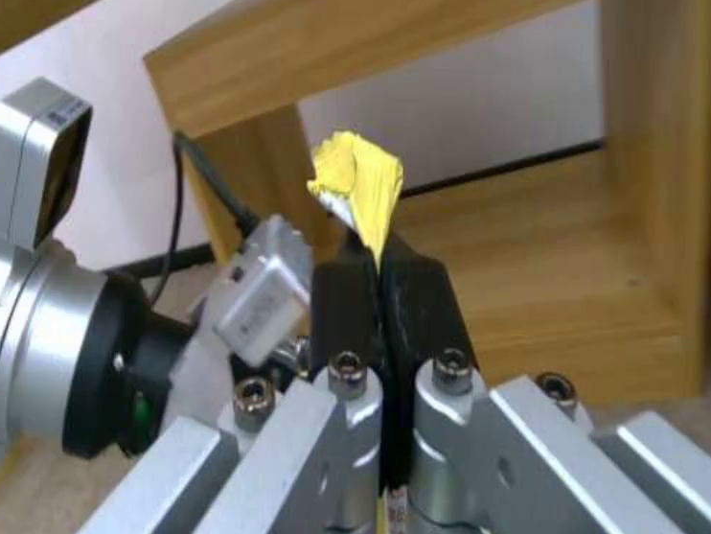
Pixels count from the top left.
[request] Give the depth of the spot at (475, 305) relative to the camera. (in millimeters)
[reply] Approx. 680 millimeters
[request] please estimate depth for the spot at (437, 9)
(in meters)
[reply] Approx. 0.454 meters
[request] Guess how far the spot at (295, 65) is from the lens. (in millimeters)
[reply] Approx. 504 millimeters
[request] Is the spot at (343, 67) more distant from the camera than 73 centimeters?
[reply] Nope
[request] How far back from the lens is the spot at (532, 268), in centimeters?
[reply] Approx. 69.2 centimeters
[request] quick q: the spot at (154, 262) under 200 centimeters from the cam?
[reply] Yep
